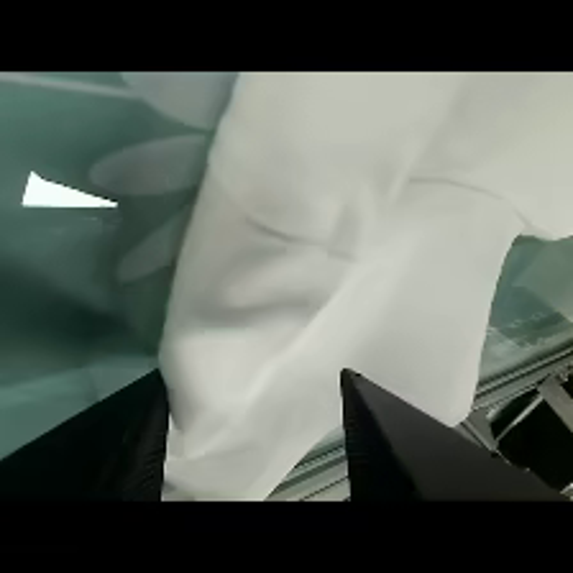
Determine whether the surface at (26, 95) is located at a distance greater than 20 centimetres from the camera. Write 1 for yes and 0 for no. 0
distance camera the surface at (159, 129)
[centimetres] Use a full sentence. The surface at (159, 129) lies at roughly 11.6 centimetres from the camera.
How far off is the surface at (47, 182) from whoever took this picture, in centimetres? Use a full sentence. Relative to the camera, the surface at (47, 182) sits at a depth of 11.0 centimetres.
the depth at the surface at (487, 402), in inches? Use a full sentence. The distance between the lens and the surface at (487, 402) is 19.4 inches.
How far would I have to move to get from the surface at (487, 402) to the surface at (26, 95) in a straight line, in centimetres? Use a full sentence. Taking depth into account, the surface at (487, 402) and the surface at (26, 95) are 46.3 centimetres apart.
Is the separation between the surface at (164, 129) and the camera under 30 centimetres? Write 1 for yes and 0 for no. 1
